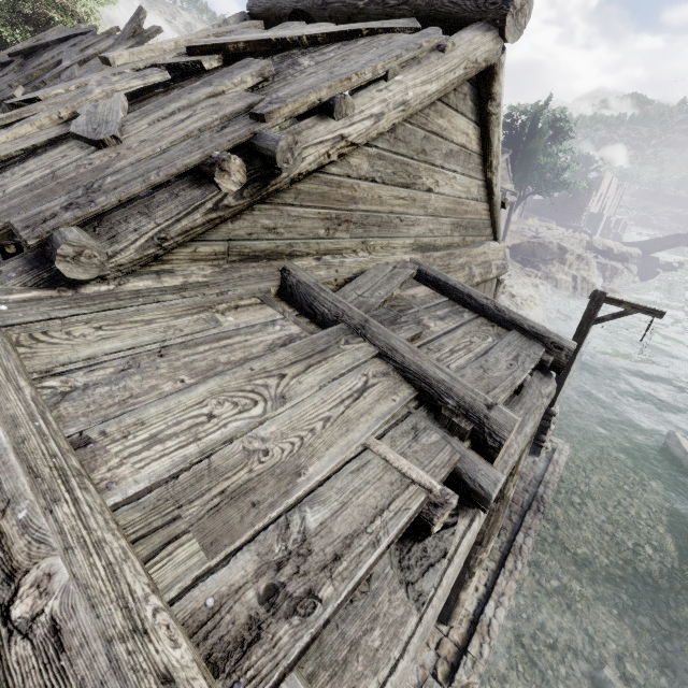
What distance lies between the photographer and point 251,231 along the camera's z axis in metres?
2.82

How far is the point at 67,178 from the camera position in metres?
2.26

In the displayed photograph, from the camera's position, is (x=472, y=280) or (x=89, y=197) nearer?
(x=89, y=197)

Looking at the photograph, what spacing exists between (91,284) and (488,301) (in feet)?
13.1

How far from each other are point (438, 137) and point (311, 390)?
11.8ft

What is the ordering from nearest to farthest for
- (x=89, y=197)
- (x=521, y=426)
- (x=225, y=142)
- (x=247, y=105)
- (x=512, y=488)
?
(x=89, y=197) < (x=225, y=142) < (x=247, y=105) < (x=521, y=426) < (x=512, y=488)

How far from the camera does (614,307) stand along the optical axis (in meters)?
28.8

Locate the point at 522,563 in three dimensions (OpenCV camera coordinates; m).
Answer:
(3.72, 4.57, 7.15)

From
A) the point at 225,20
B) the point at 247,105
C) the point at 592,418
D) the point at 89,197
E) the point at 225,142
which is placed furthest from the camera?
the point at 592,418

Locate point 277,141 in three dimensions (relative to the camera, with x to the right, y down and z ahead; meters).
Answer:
(-0.44, -1.36, 2.31)

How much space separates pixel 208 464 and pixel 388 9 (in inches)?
218

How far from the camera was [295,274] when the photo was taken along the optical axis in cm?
311

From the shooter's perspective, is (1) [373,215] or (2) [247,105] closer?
(2) [247,105]

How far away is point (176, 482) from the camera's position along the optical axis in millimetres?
1463

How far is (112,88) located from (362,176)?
2509 mm

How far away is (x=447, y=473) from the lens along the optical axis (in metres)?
1.98

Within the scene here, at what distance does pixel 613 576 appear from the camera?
8344 millimetres

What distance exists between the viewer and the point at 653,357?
67.6 ft

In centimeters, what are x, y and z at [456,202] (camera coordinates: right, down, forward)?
(172, -217, 527)

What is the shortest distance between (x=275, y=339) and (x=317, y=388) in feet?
1.97

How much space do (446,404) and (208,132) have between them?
2585mm

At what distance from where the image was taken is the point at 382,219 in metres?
4.08

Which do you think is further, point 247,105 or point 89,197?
point 247,105
